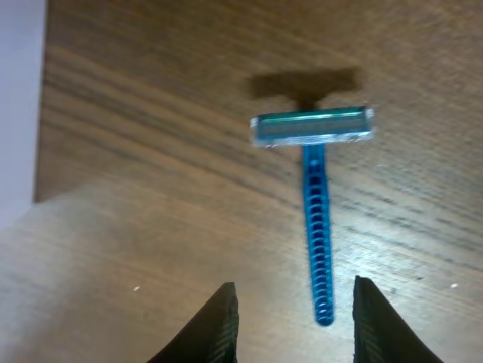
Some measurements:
* **forward distance from the gripper tips along the gripper's axis to the blue plastic disposable razor seen at x=316, y=222:** 5 cm
* **the blue plastic disposable razor seen at x=316, y=222 L/R of the fingertips:** Right
